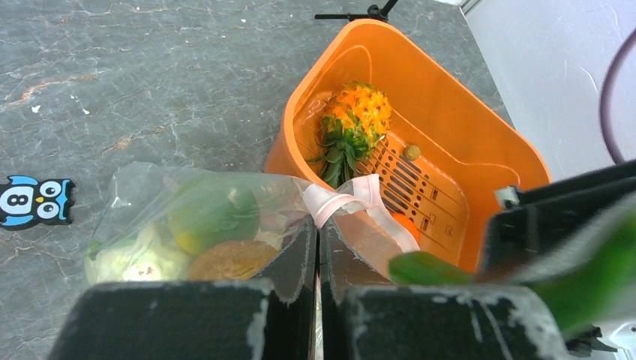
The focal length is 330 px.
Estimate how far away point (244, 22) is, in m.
0.543
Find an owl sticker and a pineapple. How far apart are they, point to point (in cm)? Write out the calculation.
Owl sticker: pixel (36, 202), depth ≈ 32.8 cm
Pineapple: pixel (356, 119), depth ≈ 43.1 cm
Offset in the image plane ≈ 35.3 cm
Depth offset = 43.1 - 32.8 = 10.3 cm
Straight-line distance = √(offset in the image plane² + depth offset²) = √(35.3² + 10.3²) = 36.8 cm
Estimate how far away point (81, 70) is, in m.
0.408
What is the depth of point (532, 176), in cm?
49.6
